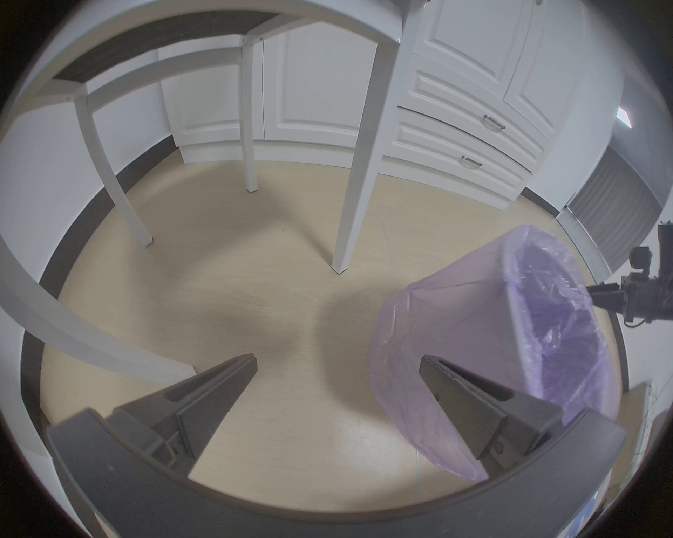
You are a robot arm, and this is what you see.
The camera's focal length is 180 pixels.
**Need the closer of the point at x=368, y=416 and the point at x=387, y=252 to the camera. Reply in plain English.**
In the depth comparison of the point at x=368, y=416 and the point at x=387, y=252, the closer one is the point at x=368, y=416.

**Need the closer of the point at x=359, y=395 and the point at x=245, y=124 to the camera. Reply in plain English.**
In the depth comparison of the point at x=359, y=395 and the point at x=245, y=124, the closer one is the point at x=359, y=395.

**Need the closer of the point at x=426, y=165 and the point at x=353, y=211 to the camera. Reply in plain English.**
In the depth comparison of the point at x=426, y=165 and the point at x=353, y=211, the closer one is the point at x=353, y=211.

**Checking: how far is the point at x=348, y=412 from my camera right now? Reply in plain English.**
In camera coordinates, the point at x=348, y=412 has a depth of 23 cm.

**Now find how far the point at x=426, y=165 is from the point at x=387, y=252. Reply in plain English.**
The distance of the point at x=387, y=252 from the point at x=426, y=165 is about 48 cm.

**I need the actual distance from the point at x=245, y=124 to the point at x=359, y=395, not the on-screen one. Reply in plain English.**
Taking depth into account, the point at x=245, y=124 and the point at x=359, y=395 are 60 cm apart.

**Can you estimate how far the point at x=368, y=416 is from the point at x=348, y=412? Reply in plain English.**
The distance from the point at x=348, y=412 to the point at x=368, y=416 is 3 cm.

